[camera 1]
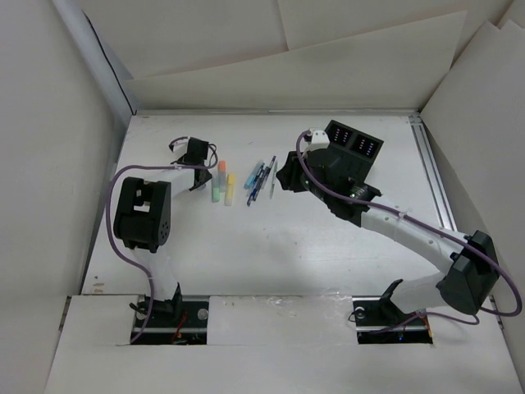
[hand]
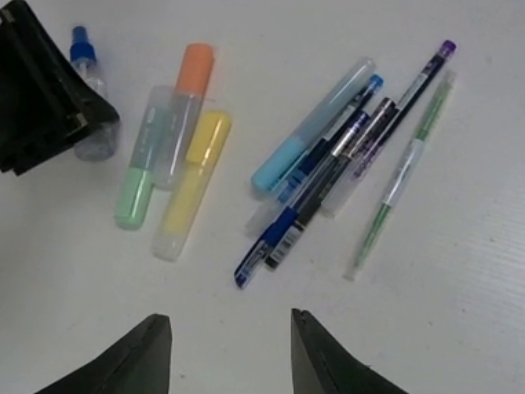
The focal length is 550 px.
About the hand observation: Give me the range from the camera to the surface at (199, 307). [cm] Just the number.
38.9
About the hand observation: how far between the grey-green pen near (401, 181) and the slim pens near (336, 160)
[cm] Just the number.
4.7
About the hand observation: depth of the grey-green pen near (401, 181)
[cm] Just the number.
36.0
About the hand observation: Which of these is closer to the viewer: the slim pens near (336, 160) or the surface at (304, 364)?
surface at (304, 364)
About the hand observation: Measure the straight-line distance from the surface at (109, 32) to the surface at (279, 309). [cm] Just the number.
30.6
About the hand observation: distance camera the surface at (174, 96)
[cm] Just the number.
44.0
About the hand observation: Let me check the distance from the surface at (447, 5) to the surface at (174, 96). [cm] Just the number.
21.1
